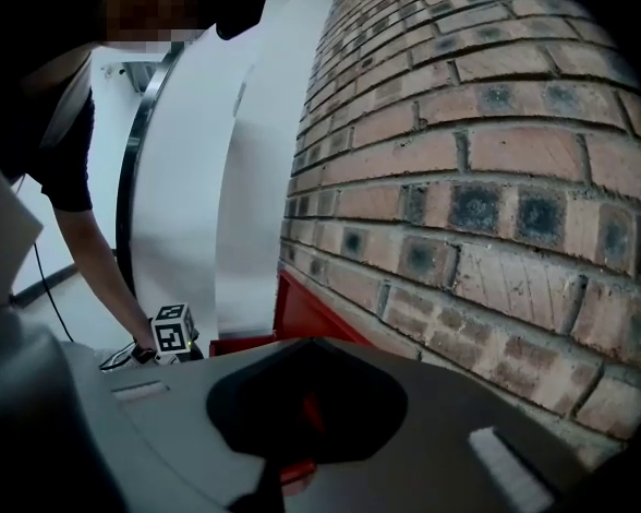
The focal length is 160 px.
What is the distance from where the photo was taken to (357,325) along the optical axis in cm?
23.2

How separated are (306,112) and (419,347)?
1.923ft

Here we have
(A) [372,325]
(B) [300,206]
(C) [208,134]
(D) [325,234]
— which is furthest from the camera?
(C) [208,134]

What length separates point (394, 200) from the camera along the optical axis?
0.619 ft

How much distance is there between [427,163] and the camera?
151 millimetres

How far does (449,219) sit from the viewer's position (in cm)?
13.7

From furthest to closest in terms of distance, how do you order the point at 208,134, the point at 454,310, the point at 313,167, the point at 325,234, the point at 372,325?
1. the point at 208,134
2. the point at 313,167
3. the point at 325,234
4. the point at 372,325
5. the point at 454,310

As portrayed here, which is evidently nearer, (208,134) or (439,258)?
(439,258)

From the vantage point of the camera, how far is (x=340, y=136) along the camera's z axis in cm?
27.1

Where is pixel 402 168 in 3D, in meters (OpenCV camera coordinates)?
(0.101, -0.107, 0.176)

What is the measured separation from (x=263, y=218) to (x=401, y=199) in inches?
14.67

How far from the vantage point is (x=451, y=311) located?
5.20 inches

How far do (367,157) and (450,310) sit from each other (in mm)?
225

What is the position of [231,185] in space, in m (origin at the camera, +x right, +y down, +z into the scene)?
(-0.237, -0.192, 0.387)

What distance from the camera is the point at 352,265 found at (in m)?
0.24

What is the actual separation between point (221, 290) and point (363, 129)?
0.51m

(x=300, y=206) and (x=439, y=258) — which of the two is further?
(x=300, y=206)

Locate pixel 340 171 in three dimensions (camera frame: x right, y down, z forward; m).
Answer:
(0.036, -0.148, 0.269)

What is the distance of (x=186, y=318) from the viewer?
257 mm

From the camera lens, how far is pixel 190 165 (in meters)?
0.42

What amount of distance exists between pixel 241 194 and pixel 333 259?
31.6 centimetres

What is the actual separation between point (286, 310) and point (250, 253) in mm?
191

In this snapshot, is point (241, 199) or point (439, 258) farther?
point (241, 199)
